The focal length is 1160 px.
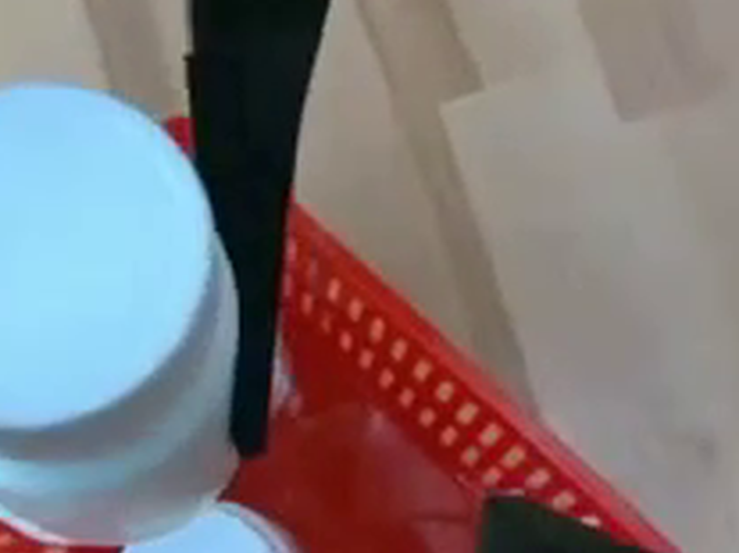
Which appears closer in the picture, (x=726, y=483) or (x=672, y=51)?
(x=726, y=483)

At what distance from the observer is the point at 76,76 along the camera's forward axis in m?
0.341

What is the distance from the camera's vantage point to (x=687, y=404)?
318mm

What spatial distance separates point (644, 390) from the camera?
31.9 centimetres

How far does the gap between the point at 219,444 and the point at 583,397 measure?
7.72 inches

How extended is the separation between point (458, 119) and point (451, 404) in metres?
0.091

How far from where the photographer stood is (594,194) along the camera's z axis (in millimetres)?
332

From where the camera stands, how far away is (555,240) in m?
0.328

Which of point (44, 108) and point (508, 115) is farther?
point (508, 115)

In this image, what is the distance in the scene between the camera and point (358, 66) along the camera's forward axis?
0.341 meters

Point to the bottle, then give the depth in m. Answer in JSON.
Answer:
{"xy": [41, 305], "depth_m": 0.103}

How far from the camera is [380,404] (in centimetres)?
31.4

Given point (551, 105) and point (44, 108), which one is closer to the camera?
point (44, 108)

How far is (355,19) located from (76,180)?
246mm

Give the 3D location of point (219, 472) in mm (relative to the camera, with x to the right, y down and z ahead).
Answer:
(-19, 25, 146)

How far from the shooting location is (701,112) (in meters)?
0.337

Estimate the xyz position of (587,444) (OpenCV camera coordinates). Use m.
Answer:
(0.053, 0.043, 0.316)
